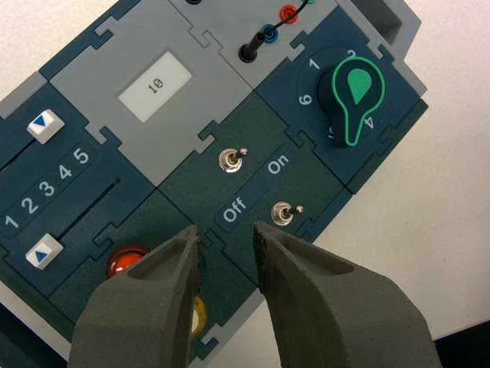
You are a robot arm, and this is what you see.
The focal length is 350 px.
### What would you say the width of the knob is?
About 0.045 m.

